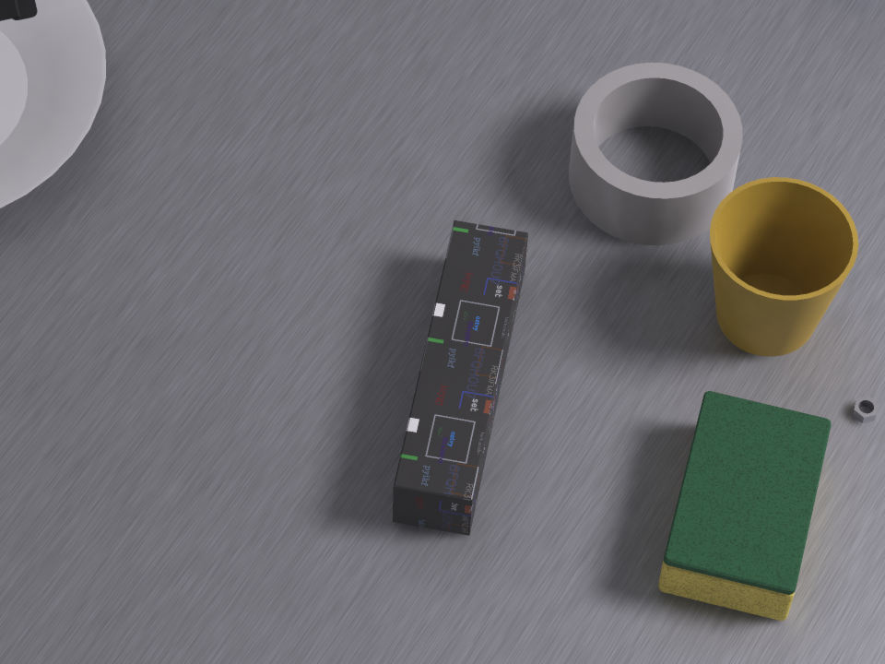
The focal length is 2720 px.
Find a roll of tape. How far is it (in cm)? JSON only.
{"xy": [661, 107], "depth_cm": 163.4}
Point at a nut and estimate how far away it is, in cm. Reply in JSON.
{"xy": [865, 403], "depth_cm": 154.6}
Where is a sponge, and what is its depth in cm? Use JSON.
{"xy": [745, 505], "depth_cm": 146.9}
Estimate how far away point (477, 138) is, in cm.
164.3
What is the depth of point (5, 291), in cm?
157.5
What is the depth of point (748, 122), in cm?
165.5
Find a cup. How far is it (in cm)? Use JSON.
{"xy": [780, 259], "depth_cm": 158.1}
